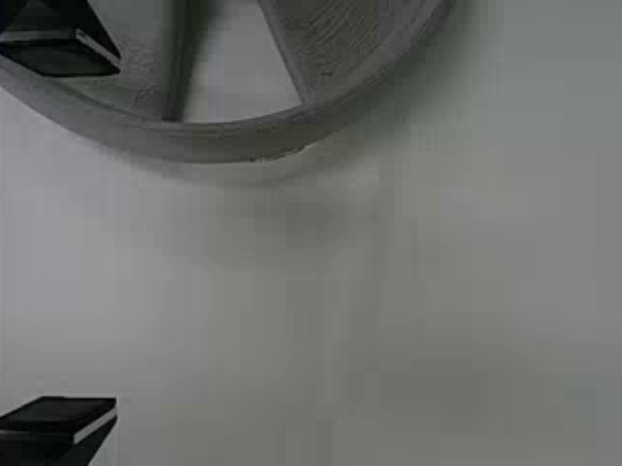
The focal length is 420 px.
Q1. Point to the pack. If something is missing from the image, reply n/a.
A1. n/a

Q2. Depth of point (30, 385) from the viewer? Answer in a sentence.
A2. Point (30, 385) sits about 23.9 cm away.

Q3. Can the camera see the wheel right now?
A3. yes

Q4. Is point (183, 426) in excess of 42 cm from the lens?
A4. no

